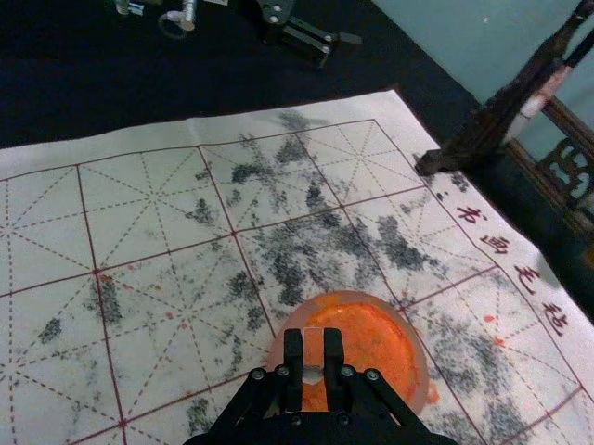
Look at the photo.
**How far is pixel (255, 69) from where the picture was taken, in inches?**
16.5

**Of the small orange-ended block at (313, 346) and the ink dish at (369, 340), which one is farther from the camera?**
ink dish

**the depth at pixel (279, 36), in inches?**
10.5

**is the camera less than 39 in away from pixel (500, 30)**
yes

**What's the distance to pixel (115, 19) from the camera position, in inches?**
16.9

